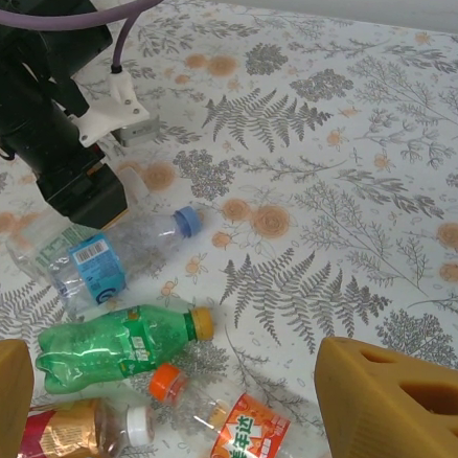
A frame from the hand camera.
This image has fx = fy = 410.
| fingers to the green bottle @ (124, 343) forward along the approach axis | 202 mm |
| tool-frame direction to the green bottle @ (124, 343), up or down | down |
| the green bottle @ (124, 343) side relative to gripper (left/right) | left |
